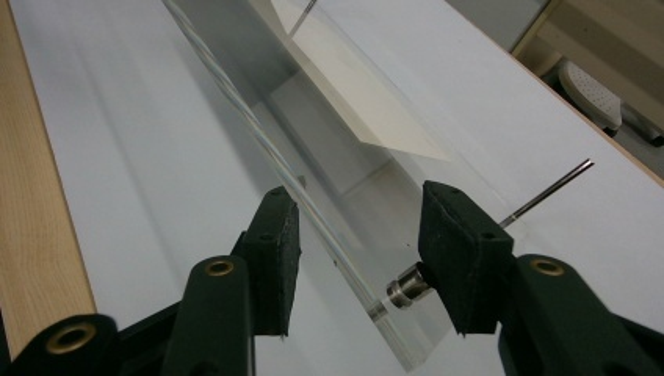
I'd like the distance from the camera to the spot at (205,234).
20.4cm
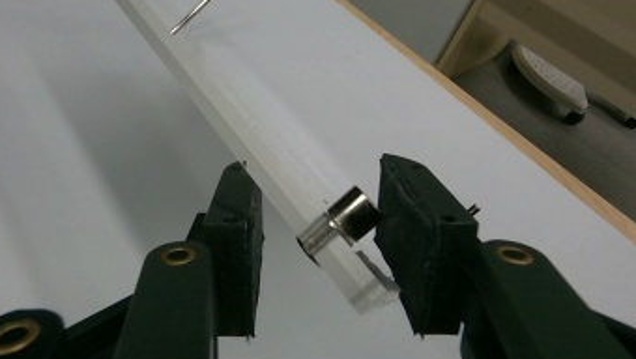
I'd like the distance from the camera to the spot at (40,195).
24.4cm
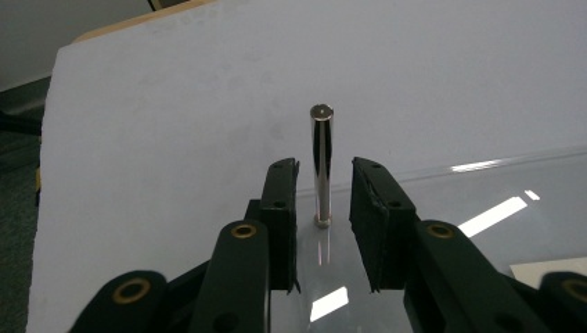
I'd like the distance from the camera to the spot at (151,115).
18.6cm
